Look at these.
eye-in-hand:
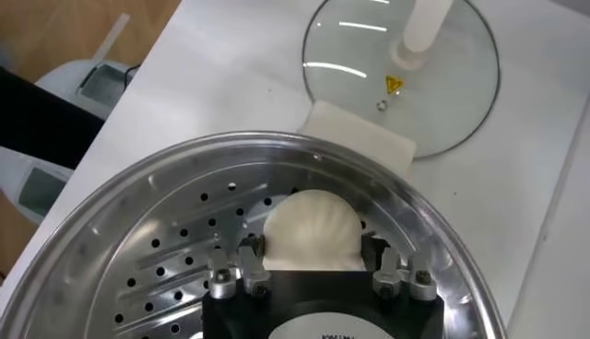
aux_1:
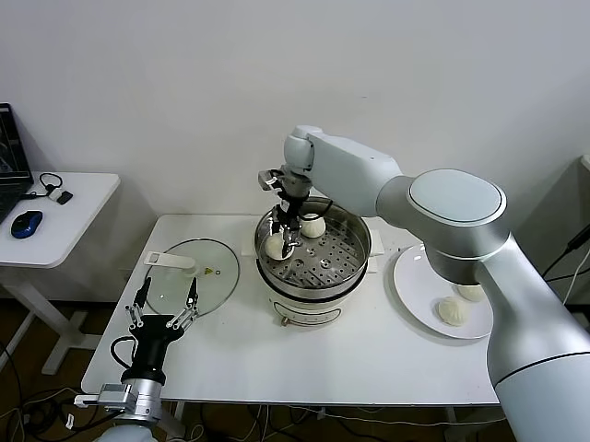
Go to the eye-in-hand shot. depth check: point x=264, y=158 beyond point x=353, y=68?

no

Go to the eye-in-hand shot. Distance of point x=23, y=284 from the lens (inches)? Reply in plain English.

Point x=23, y=284 sits about 6.9 in away.

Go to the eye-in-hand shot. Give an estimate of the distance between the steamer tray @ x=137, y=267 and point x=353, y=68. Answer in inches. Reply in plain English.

About 14.2 in apart.

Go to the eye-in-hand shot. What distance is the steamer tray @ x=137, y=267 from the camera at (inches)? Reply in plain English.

Roughly 9.7 in.

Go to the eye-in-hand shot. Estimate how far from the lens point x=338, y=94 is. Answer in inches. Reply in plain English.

16.8 in.

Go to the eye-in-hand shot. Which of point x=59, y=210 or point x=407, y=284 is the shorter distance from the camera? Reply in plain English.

Point x=407, y=284.

